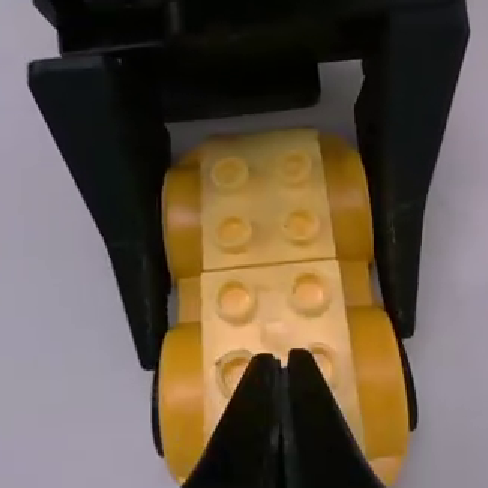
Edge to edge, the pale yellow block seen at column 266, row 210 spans 0.03 m.
